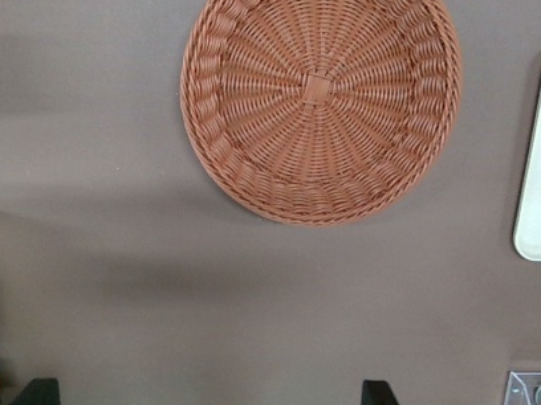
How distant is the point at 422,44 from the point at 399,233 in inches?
8.88

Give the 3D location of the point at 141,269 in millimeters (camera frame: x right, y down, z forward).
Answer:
(-162, 84, 634)

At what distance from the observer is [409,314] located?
67.8 centimetres

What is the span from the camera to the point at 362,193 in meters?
0.593

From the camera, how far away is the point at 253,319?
663mm

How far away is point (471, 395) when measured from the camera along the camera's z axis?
716 mm

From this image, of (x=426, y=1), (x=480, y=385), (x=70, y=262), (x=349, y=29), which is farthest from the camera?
(x=480, y=385)

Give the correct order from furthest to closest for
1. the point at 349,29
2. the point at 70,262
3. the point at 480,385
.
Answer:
the point at 480,385, the point at 70,262, the point at 349,29

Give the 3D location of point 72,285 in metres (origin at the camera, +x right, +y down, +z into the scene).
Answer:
(-0.249, 0.104, 0.633)

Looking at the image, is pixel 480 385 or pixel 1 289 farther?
pixel 480 385

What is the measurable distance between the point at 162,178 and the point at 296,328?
0.261 meters

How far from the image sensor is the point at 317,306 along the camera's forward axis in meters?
0.665

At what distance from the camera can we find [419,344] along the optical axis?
69.0cm

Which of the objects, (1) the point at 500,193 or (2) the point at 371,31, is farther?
(1) the point at 500,193

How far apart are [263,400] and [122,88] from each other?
17.55 inches

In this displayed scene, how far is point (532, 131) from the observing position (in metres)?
0.625

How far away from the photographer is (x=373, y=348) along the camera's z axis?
68.6 centimetres

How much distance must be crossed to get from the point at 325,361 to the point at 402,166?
0.935ft

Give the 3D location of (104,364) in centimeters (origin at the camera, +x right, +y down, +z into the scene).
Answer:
(-22.0, 21.5, 66.3)

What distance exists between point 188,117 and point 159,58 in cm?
8.7

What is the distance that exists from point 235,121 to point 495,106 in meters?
0.306

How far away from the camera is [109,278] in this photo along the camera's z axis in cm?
63.4

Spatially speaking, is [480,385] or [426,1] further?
[480,385]
